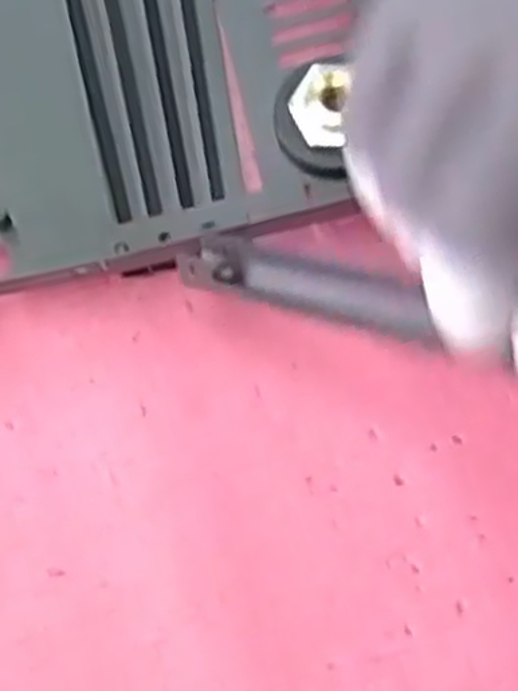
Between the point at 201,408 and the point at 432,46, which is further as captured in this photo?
the point at 201,408

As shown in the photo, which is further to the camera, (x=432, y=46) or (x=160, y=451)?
(x=160, y=451)

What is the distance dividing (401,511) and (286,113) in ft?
0.431

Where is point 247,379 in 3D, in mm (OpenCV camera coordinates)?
(-3, 11, 319)

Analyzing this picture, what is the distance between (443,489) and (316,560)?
46mm

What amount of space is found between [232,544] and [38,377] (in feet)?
0.269

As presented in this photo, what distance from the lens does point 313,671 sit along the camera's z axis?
0.296 meters

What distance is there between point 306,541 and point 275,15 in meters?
0.173

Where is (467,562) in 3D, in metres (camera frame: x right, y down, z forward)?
(0.065, 0.067, 0.301)

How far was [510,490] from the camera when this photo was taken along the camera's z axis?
1.000ft

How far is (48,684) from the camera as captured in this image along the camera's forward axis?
29.7 cm

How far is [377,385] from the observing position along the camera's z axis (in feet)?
1.029

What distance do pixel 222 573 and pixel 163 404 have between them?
57mm

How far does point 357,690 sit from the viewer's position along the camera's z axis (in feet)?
0.962

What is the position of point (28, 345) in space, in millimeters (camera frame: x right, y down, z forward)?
(-73, 1, 324)

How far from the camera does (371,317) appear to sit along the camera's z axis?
10.27 inches

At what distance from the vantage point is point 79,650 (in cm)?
30.0

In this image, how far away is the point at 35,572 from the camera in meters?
0.306

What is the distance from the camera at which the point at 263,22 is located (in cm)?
33.8

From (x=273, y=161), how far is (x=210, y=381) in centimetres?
7.3

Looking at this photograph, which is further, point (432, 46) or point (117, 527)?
point (117, 527)
